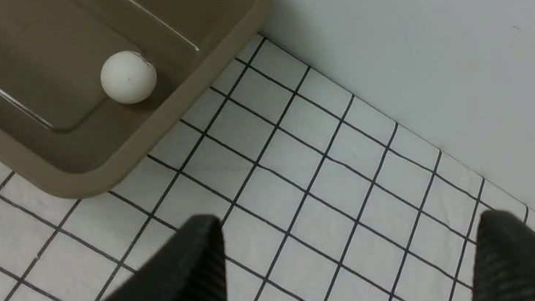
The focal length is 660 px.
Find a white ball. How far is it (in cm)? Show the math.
Location: (129, 75)
Endpoints: (128, 51), (128, 103)
Span in pixels = 103 - 51 = 52 px
Physical span ≈ 3.9 cm
Depth = focal length × physical span / span in pixels = 660 × 3.9 / 52 = 49.5 cm
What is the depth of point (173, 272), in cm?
9.3
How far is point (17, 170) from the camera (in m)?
0.369
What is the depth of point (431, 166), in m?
0.590
